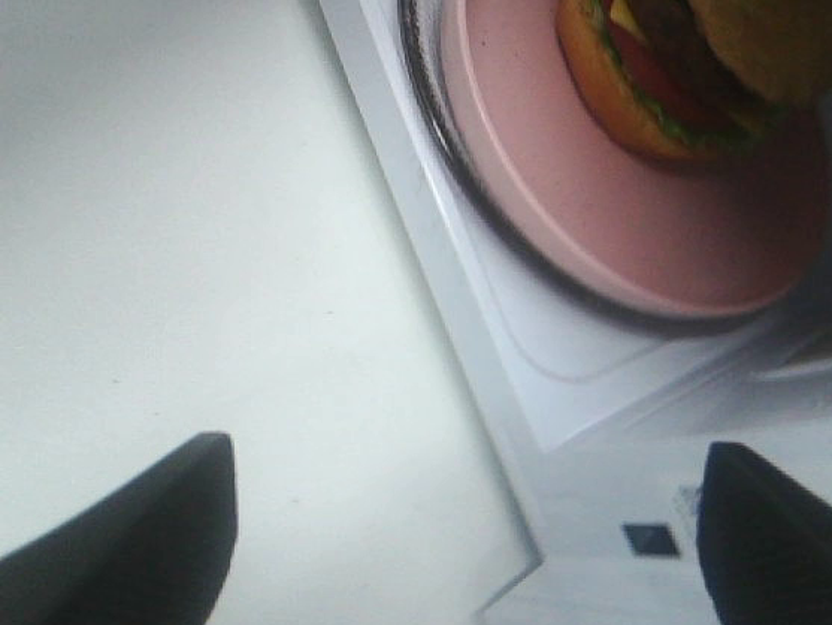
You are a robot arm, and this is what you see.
TCP line-up move for the burger near (692, 57) (cm) = 8.2 right, 5.6 up
side offset from the jaws to the pink plate near (689, 241) (cm) = 9.2 right
the pink plate near (689, 241) forward separation from the gripper tips along the approach axis (cm) = 19.8
TCP approach offset of the burger near (692, 57) (cm) = 18.4
